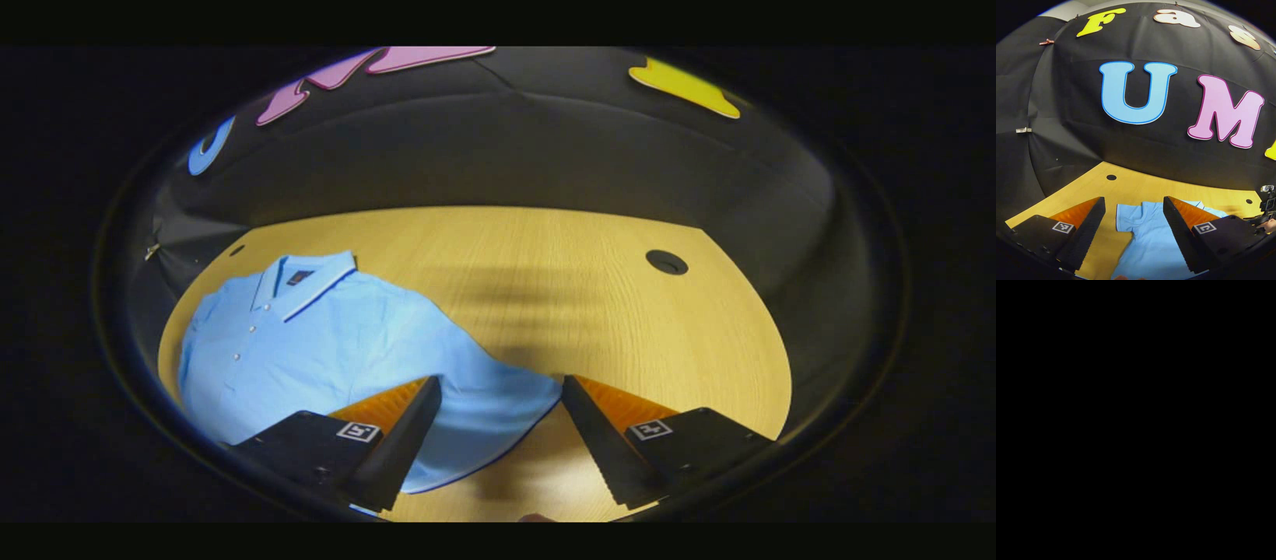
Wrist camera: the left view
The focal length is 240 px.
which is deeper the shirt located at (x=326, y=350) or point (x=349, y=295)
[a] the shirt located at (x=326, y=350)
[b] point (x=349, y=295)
[b]
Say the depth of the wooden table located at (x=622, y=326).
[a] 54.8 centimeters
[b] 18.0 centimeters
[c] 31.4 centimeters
[b]
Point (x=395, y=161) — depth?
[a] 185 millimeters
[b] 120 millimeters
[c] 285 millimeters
[c]
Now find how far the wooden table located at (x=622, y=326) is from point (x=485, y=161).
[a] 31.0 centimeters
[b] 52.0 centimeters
[a]
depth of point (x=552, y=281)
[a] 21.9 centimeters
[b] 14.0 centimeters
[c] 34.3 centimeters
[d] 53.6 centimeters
[a]
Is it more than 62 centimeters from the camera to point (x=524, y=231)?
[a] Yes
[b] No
[b]
